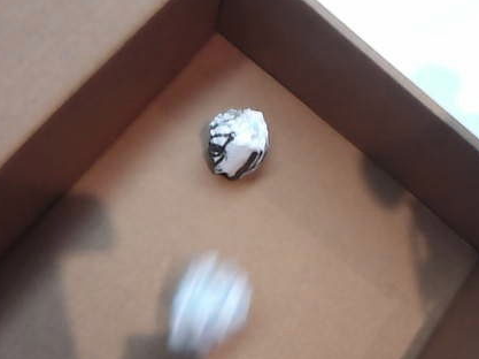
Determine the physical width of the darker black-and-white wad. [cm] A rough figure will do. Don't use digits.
three centimetres
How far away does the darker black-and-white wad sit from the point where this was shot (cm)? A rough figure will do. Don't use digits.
twenty-three centimetres
